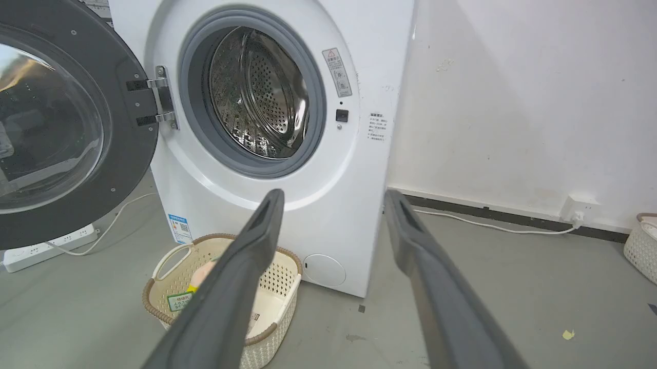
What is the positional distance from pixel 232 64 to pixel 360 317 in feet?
2.41

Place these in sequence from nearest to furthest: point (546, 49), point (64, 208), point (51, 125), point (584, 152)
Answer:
point (51, 125), point (64, 208), point (546, 49), point (584, 152)

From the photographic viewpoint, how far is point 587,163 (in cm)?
81.8

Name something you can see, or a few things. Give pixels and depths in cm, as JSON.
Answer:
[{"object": "white power strip", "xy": [44, 248], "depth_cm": 74.8}, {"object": "door", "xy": [129, 149], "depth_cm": 53.0}]

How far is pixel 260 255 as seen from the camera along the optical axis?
85 mm

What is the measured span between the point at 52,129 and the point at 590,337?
1258 millimetres

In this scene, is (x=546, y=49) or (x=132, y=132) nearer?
(x=132, y=132)

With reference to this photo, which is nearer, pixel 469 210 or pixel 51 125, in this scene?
pixel 51 125

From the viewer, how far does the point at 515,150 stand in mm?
870

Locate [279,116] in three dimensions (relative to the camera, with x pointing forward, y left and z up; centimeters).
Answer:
(89.8, 16.8, 23.3)

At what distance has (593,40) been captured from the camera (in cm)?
67.3

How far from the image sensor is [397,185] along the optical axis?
1062mm

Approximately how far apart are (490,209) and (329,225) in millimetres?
766

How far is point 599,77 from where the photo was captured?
0.71m

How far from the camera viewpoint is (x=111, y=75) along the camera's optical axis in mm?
466

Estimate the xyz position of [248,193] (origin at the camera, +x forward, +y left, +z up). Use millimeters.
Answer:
(620, 194, -30)

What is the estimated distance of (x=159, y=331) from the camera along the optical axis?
0.57m

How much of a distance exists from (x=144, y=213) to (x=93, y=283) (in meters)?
0.34
